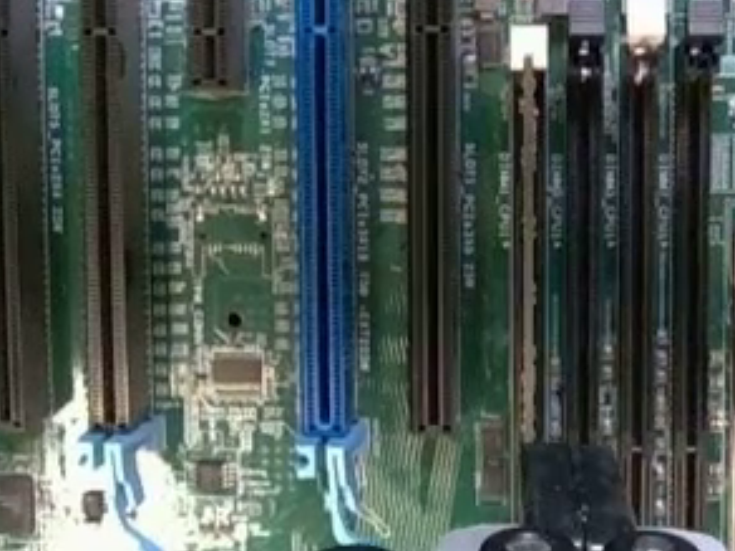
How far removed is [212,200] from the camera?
0.196 meters

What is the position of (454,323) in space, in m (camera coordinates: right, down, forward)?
(0.016, 0.009, 0.186)

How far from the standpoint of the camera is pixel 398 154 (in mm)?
189

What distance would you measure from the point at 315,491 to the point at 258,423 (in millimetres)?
18

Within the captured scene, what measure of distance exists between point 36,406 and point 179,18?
79 mm

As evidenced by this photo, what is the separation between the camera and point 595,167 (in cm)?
18.0

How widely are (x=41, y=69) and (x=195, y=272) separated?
0.162 ft

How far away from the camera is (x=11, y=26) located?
0.188m

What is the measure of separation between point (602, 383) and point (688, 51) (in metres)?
0.064

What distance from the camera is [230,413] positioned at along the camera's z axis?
202 mm

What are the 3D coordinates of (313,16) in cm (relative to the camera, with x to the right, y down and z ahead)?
(-1.0, -4.7, 18.0)

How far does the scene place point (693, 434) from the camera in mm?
186

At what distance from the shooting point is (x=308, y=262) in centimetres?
18.8

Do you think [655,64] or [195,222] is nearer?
[655,64]

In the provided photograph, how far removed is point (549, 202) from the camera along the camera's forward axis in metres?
0.185

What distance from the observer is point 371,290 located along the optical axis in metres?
0.194

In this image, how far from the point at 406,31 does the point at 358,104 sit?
1.7cm

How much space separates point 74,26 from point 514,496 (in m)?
0.125

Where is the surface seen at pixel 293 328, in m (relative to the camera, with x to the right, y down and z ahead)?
(-0.014, 0.010, 0.197)
